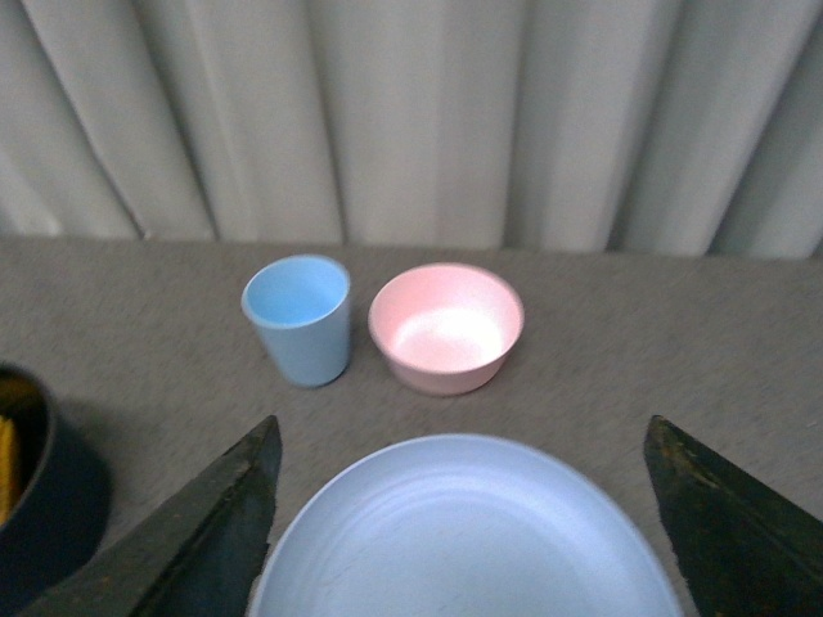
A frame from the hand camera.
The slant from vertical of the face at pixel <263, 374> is 90 deg.
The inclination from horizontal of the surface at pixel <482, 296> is 63 deg.
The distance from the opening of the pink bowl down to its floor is 2 inches.
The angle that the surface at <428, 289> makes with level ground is 68 deg.
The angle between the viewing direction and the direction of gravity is 48 deg.
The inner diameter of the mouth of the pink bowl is 4 inches.
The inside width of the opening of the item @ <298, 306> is 3 inches.
